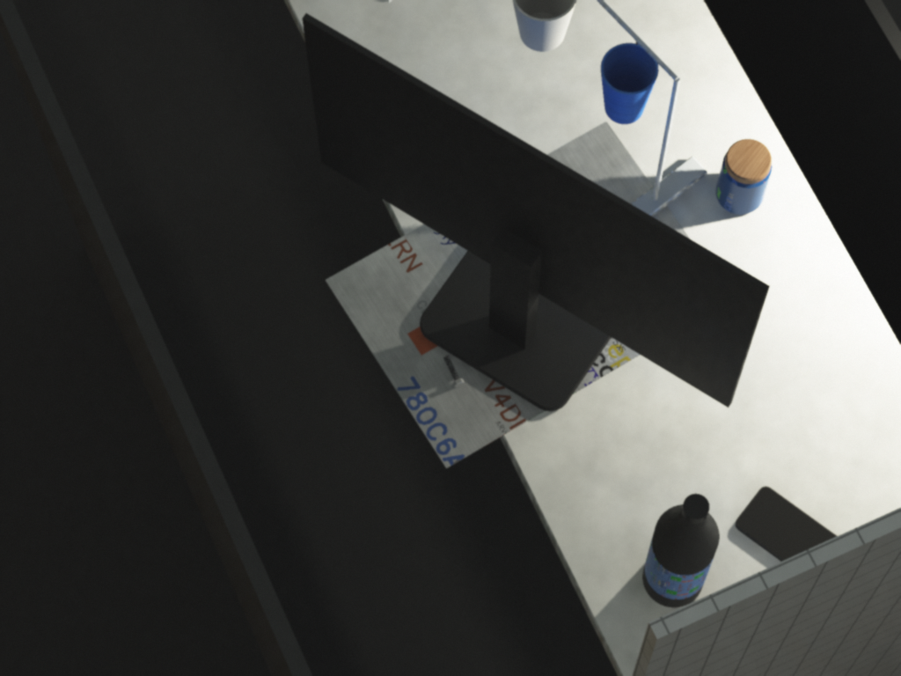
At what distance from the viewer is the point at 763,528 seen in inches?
111.52

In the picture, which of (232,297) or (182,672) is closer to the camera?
(182,672)

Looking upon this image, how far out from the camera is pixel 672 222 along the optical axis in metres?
2.992

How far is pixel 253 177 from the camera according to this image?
3998 millimetres

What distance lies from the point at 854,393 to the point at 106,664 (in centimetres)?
140.1

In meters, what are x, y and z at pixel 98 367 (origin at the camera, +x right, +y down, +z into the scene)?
(-0.599, 0.050, 3.871)

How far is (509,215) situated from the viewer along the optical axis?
2.646 meters

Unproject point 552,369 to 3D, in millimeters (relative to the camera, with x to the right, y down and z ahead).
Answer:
(130, 40, 2907)

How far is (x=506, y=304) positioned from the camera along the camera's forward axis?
2.820 m

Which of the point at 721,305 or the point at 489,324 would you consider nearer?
the point at 721,305

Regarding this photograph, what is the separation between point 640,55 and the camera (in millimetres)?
2723

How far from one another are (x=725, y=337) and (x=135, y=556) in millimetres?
1485

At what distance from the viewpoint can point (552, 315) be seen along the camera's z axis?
2.934m

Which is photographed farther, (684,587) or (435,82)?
(435,82)

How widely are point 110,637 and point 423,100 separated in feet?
4.906

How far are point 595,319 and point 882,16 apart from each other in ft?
1.960

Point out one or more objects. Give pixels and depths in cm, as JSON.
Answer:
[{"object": "cup", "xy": [627, 82], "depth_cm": 278.0}]

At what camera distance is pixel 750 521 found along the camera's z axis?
2836mm
